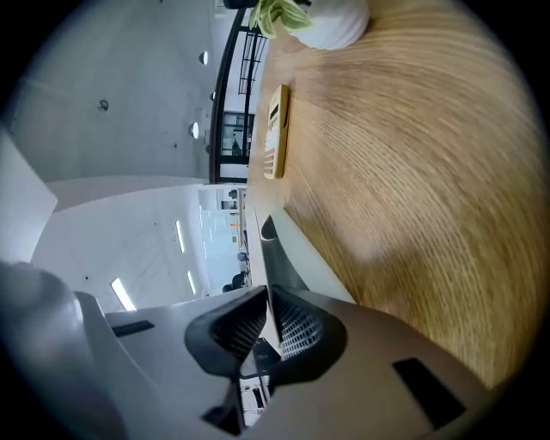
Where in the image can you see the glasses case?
(297, 256)

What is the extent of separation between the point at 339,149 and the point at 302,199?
0.067 meters

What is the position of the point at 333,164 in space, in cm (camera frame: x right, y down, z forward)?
(4.7, -4.5, 9.1)

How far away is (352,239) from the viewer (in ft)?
0.251

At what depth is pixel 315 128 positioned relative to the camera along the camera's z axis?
0.345 ft

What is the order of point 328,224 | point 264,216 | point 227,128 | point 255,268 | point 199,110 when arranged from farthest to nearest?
point 227,128, point 199,110, point 255,268, point 264,216, point 328,224

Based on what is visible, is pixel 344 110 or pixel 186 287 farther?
pixel 186 287

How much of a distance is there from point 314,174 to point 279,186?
100 millimetres

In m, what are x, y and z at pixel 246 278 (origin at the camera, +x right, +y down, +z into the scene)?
(-0.265, 0.563, 1.215)

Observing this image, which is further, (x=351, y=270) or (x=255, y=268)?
(x=255, y=268)

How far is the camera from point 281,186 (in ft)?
0.667

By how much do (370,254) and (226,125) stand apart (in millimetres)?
7697

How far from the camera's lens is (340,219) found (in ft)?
0.286

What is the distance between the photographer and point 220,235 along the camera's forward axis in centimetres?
514.1

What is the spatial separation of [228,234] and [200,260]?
5.773 feet

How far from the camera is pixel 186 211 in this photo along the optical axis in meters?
4.621

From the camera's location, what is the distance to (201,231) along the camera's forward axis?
493.9cm

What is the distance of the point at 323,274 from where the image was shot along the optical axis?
4.19 inches
